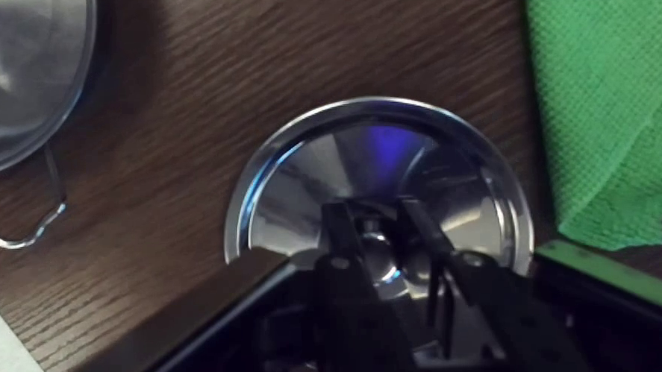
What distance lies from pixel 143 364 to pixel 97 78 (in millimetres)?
111

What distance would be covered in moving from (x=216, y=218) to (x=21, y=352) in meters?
0.979

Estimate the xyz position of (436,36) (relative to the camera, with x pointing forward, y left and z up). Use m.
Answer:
(0.168, -0.031, 0.045)

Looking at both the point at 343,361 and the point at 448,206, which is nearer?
the point at 343,361

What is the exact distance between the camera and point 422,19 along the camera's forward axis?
0.166 metres

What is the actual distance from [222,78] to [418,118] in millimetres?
62

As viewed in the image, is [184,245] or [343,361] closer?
[343,361]

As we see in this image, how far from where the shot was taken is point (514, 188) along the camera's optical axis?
0.172m

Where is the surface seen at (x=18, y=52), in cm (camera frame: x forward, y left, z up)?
(16.7, 9.9, 4.3)

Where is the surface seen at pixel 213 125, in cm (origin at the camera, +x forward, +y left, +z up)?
(17.4, 3.8, 2.0)

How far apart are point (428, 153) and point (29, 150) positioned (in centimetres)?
11.5

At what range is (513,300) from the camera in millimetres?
108

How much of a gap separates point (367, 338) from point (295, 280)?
29mm

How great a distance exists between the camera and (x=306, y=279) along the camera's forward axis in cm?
12.1

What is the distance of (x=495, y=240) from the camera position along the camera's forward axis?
176 mm

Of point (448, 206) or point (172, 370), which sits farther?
point (448, 206)

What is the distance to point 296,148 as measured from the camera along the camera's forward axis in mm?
171

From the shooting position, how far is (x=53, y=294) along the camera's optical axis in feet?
0.625

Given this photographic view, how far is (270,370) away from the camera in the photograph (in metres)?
0.123

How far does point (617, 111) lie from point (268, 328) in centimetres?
12.2

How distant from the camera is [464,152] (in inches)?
6.67

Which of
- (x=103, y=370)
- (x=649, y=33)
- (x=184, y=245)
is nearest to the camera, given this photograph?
(x=103, y=370)

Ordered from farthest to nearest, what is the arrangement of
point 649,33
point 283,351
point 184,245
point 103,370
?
point 184,245, point 649,33, point 283,351, point 103,370
